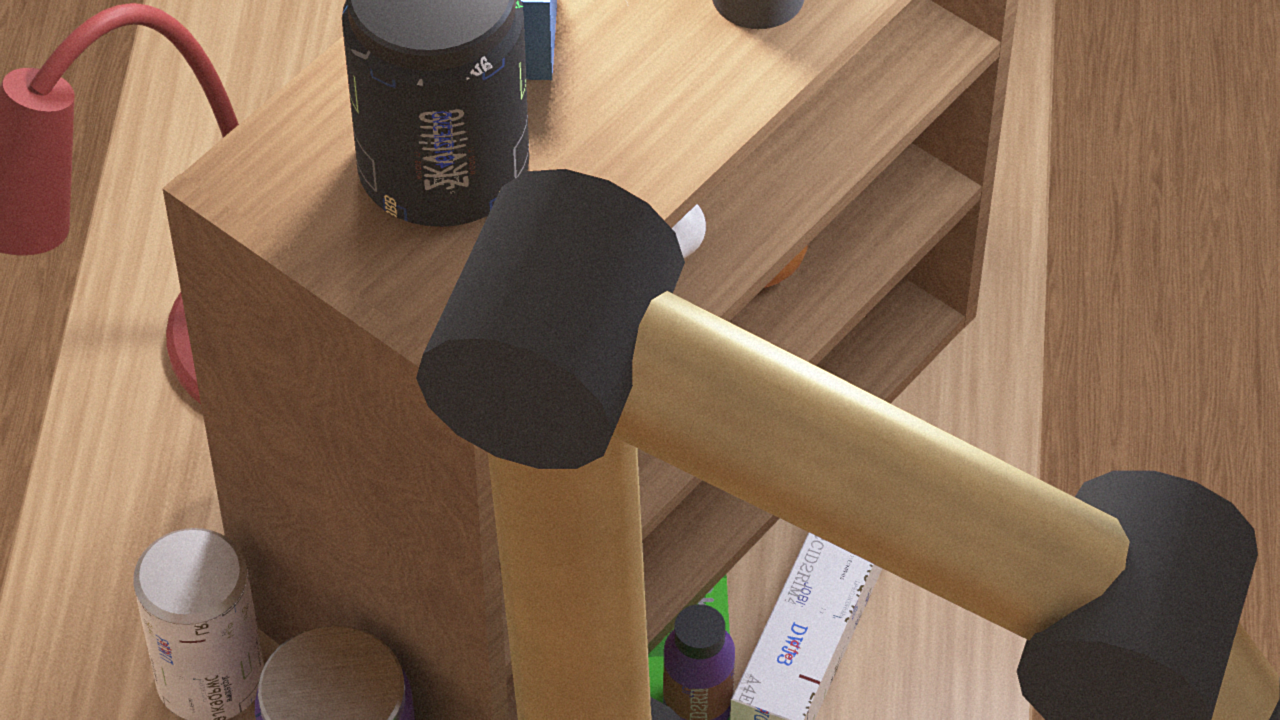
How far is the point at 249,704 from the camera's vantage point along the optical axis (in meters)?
2.07

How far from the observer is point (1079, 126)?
3506 millimetres

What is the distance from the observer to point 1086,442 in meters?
3.27

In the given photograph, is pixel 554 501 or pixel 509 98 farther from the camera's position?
pixel 509 98

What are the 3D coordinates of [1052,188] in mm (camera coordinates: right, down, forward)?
(417, -173, 3458)

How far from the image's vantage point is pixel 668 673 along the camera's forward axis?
2024 millimetres

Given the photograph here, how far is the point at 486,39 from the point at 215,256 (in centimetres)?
22.0

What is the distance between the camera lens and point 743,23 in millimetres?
1835

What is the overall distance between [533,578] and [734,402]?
6.86 inches

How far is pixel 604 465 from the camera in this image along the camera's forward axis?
5.041 feet

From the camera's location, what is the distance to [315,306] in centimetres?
174.0

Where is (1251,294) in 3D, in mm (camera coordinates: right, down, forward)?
(604, -65, 3380)

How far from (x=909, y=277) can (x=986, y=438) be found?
126 mm

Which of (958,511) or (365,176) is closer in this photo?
(958,511)

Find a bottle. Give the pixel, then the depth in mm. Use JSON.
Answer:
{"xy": [699, 665], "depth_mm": 2005}

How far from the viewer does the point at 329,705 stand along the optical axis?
6.311ft

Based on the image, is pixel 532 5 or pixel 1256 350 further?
pixel 1256 350

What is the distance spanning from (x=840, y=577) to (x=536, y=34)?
1.502ft
